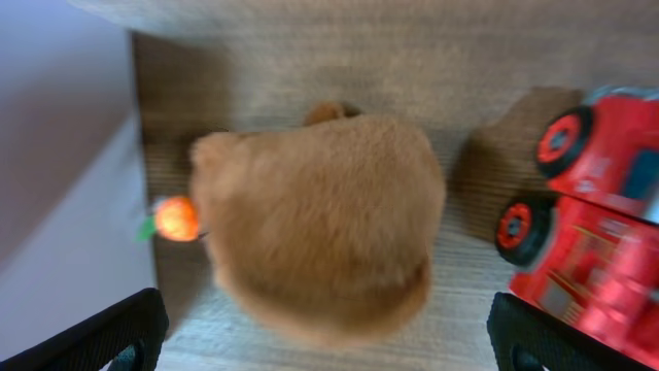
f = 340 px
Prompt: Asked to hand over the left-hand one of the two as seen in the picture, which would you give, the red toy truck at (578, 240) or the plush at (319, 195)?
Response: the plush

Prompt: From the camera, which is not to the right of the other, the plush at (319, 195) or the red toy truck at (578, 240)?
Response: the plush

